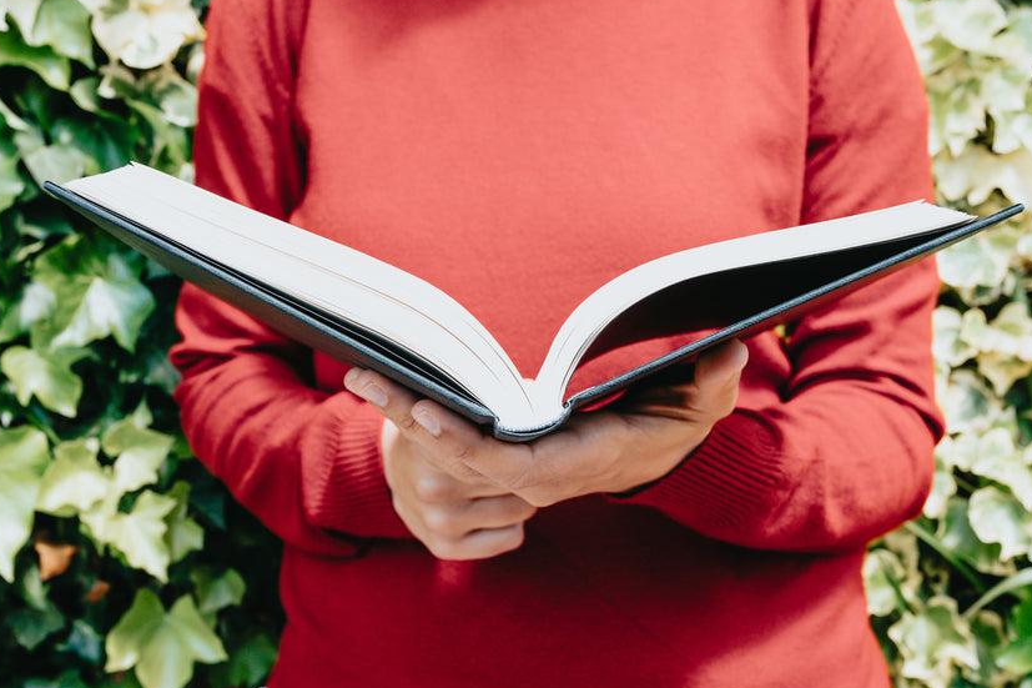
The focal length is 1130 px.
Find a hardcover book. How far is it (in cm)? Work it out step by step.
Location: (449, 336)
Edges: (45, 186), (1018, 209)
Span in the image = √((1018 − 45)² + (209 − 186)²) = 973 px
Real span ≈ 41.0 cm
Depth = focal length × real span ÷ span in the image = 1130 × 41.0 ÷ 973 = 47.6 cm
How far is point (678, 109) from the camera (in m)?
0.702
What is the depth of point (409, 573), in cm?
69.7
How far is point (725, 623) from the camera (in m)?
0.673
